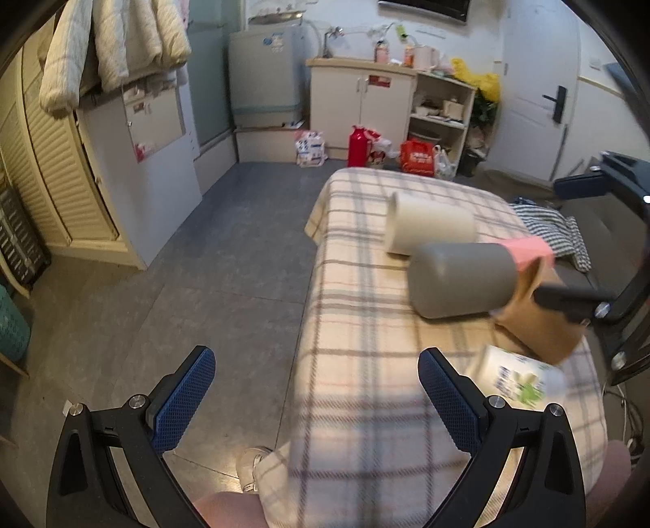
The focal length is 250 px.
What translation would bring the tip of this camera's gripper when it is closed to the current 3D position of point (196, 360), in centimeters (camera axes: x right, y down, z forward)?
(-4.9, -0.1, -4.0)

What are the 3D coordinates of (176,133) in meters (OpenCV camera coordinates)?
(-0.715, -0.748, 0.986)

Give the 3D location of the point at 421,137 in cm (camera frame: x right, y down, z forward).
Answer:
(79.1, -104.4, 152.8)

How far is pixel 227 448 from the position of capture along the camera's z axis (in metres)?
0.532

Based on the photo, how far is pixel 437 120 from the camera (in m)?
1.425

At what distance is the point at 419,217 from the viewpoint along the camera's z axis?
0.774 ft

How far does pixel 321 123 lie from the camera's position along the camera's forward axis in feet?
5.150

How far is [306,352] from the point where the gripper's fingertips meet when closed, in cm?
8.3

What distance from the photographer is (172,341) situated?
0.744m

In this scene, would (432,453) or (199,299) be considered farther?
(199,299)

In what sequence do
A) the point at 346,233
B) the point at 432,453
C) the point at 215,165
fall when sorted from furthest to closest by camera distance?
the point at 215,165
the point at 346,233
the point at 432,453

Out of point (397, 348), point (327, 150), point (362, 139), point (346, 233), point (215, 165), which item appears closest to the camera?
point (397, 348)

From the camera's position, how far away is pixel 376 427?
15.9 centimetres

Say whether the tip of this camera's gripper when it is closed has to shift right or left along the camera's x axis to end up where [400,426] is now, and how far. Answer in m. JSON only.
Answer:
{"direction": "right", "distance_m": 0.065}

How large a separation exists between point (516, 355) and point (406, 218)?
0.547 ft

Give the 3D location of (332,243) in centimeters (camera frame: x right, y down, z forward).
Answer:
(2.0, -4.1, 29.4)

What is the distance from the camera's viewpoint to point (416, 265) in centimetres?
21.3

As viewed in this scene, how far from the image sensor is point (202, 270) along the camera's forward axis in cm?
97.3

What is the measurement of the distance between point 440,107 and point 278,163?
139.9 cm

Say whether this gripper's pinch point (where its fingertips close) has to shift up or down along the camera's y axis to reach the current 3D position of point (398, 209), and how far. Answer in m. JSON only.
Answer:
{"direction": "up", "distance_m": 0.105}

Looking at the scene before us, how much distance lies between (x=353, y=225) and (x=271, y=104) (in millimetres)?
1624

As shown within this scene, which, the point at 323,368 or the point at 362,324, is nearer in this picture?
the point at 323,368

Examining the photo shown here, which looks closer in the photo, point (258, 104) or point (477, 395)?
point (477, 395)

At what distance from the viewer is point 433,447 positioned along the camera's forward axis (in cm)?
14.4

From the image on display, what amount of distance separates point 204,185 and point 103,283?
86.1 cm

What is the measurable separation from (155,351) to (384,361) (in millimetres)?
816

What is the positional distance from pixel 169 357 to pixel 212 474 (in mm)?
406
